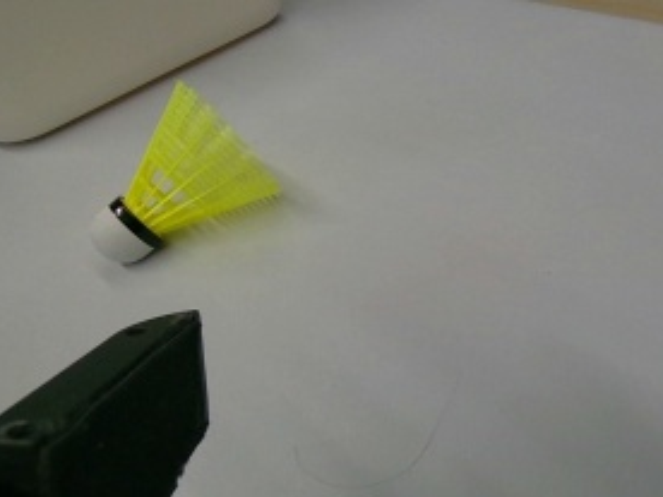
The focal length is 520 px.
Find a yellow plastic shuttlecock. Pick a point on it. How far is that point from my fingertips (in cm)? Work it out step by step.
Where the fingertips would meet: pixel (448, 318), depth ~ 11.2 cm
Yellow plastic shuttlecock: pixel (200, 178), depth ~ 22.7 cm
Forward = object depth - fingertip depth = 22.7 - 11.2 = 11.5 cm
Right of the fingertips ~ -9.9 cm
Down from the fingertips ~ -5.4 cm
Straight-line distance = sqrt(forward**2 + right**2 + down**2) = sqrt(11.5**2 + (-9.9)**2 + (-5.4)**2) = 16.1 cm
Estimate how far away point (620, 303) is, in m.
0.19
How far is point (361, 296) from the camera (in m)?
0.21
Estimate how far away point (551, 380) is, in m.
0.17
